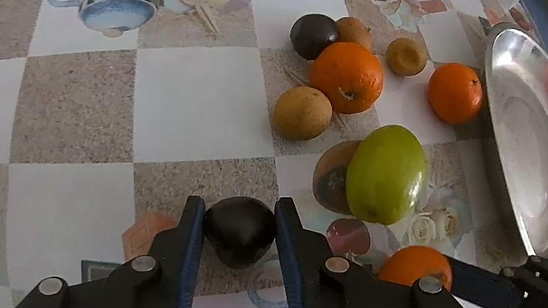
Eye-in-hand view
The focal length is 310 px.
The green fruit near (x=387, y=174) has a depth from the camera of 4.8 in.
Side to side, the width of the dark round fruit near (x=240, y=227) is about 1.0 in.
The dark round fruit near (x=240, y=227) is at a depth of 4.3 in.
